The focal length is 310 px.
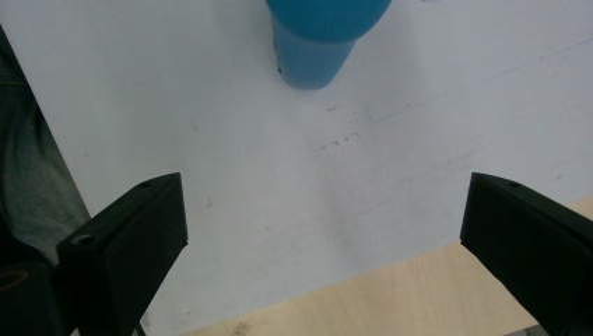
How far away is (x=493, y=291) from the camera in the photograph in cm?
26.9

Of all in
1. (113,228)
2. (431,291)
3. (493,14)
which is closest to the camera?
(113,228)

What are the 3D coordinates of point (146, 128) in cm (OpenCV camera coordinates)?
(-12.3, -3.2, 24.8)

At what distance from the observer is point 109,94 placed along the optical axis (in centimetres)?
24.4

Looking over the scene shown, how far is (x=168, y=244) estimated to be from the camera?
85mm

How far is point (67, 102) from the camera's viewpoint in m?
0.24

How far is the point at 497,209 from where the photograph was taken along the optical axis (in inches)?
3.25

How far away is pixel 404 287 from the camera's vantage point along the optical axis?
0.880 ft

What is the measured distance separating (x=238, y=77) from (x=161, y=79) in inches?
2.43

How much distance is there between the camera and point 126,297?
0.217 ft

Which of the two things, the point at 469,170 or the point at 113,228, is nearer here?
the point at 113,228

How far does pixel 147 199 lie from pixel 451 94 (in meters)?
0.24

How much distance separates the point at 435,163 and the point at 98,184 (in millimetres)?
282

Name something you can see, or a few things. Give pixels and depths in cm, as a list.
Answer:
- blue bottle [318, 38]: 10.1 cm

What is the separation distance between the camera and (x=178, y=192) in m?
0.09

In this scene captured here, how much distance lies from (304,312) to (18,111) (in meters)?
0.42

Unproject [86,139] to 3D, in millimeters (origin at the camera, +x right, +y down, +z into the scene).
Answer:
(-173, -23, 248)

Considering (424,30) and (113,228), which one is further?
(424,30)
